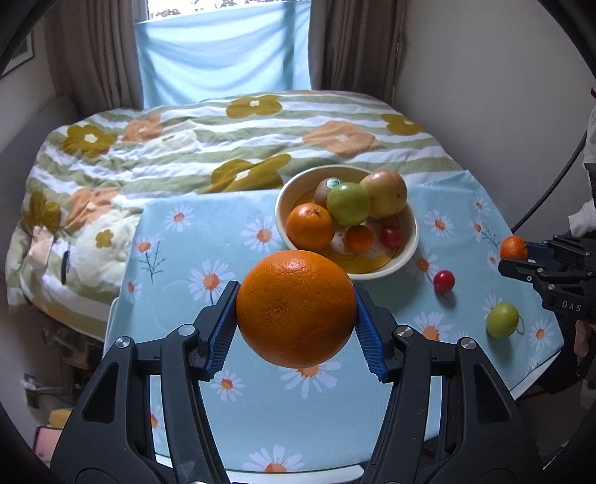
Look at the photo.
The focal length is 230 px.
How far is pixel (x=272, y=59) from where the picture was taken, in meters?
Roughly 1.164 meters from the viewpoint.

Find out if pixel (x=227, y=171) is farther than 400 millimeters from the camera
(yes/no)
Yes.

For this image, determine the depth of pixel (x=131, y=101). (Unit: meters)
Pixel (x=131, y=101) sits about 1.022 meters away.

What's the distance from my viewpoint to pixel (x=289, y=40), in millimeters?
Pixel (x=289, y=40) sits about 1085 millimeters away.

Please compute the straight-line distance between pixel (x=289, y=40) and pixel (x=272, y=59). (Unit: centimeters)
About 17.0 centimeters apart.

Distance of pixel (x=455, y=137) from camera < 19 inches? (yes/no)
No.

